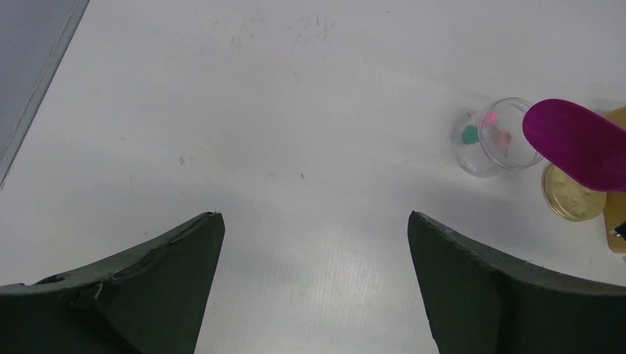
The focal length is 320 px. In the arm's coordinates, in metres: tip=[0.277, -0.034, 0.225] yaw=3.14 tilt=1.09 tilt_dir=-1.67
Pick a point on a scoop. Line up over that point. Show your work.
Scoop: at (579, 144)
Going straight down, the gripper lands at: (282, 236)
Offset right in the image: about 0.263 m
Offset up in the image: about 0.080 m
Image right, in the arm's axes = (cos(yaw), sin(yaw)) = (cos(3.14), sin(3.14)) = (-1.000, 0.002)
Image up, in the arm's axes = (-sin(yaw), cos(yaw)) = (-0.002, -1.000)
Move = offset right * image right + offset up * image up = 0.263 * (-1.000, 0.002) + 0.080 * (-0.002, -1.000) = (-0.263, -0.079) m
New position = tip + move = (0.277, -0.034) + (-0.263, -0.079) = (0.014, -0.113) m
Distance to move = sqrt((-0.263)^2 + (-0.079)^2) = 0.275 m
Already lined up (within 0.02 m)? 0.275 >= 0.02, so no
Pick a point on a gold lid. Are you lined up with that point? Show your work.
Gold lid: at (573, 195)
Going straight down, the gripper lands at: (282, 236)
Offset right in the image: about 0.365 m
Offset up in the image: about 0.052 m
Image right, in the arm's axes = (cos(yaw), sin(yaw)) = (cos(3.14), sin(3.14)) = (-1.000, 0.002)
Image up, in the arm's axes = (-sin(yaw), cos(yaw)) = (-0.002, -1.000)
Move = offset right * image right + offset up * image up = 0.365 * (-1.000, 0.002) + 0.052 * (-0.002, -1.000) = (-0.365, -0.051) m
New position = tip + move = (0.277, -0.034) + (-0.365, -0.051) = (-0.088, -0.085) m
Distance to move = sqrt((-0.365)^2 + (-0.051)^2) = 0.369 m
Lined up (within 0.02 m)? 0.369 >= 0.02, so no
